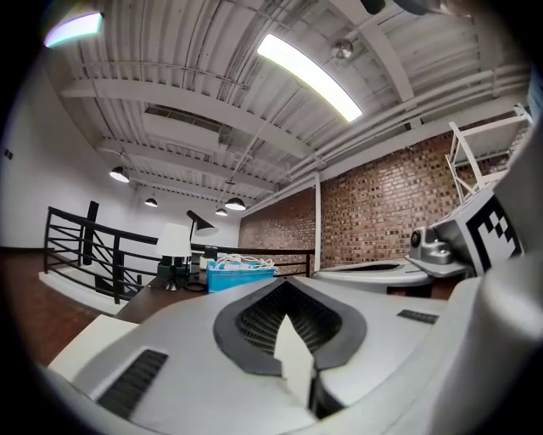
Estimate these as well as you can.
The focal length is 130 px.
Input: Length of the straight line joining point (332, 244) and point (343, 243) in m?
Output: 0.19 meters
Input: Distance from point (281, 233) to point (176, 191) in m?
Output: 4.14 meters
Input: I want to know how far point (292, 162) is from point (226, 228). I need it in m.
Output: 3.59 meters
